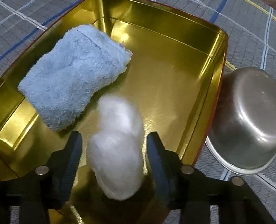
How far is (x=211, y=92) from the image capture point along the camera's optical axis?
15.4cm

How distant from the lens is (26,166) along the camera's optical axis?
0.141m

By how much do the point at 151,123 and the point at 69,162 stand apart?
0.098 metres

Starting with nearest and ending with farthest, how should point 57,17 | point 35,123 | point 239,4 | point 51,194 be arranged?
1. point 51,194
2. point 35,123
3. point 57,17
4. point 239,4

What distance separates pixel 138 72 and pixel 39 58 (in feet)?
0.356

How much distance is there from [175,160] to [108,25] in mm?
201

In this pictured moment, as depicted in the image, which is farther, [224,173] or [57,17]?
[57,17]

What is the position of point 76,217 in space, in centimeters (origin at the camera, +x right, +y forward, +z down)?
(-4.9, 12.8, 9.4)

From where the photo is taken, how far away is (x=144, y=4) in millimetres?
185

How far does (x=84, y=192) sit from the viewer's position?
140 millimetres

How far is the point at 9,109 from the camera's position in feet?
0.491

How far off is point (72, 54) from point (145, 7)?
10.9 cm

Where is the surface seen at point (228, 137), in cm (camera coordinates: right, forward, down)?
(8.5, 15.0, 2.6)

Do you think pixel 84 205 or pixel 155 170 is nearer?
pixel 155 170

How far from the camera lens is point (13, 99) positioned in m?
0.150

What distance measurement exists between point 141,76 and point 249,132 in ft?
0.407

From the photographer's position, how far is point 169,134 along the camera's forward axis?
16.5 cm

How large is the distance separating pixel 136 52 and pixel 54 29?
9.9 cm

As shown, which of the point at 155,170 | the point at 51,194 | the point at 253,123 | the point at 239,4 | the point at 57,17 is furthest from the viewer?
the point at 239,4

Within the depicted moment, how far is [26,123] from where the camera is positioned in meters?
0.157

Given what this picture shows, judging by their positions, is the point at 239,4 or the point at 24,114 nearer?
the point at 24,114

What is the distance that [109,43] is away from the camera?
6.65 inches

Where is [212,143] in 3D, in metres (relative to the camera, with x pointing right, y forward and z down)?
(0.074, 0.164, 0.032)
